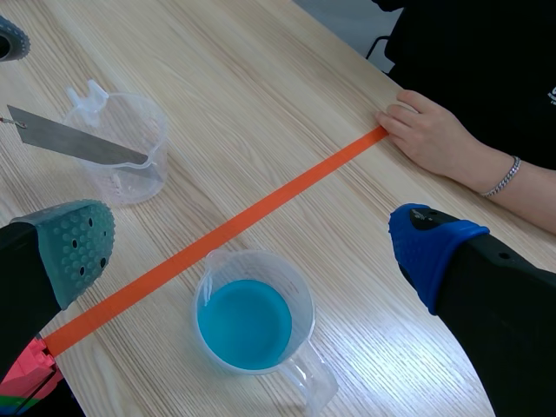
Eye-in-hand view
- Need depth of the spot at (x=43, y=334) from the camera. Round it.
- Approx. 12 in.
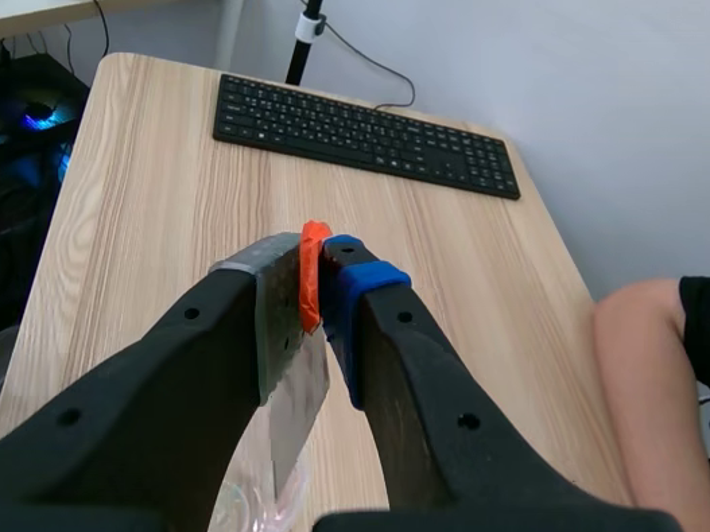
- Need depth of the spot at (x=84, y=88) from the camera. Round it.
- Approx. 38 in.
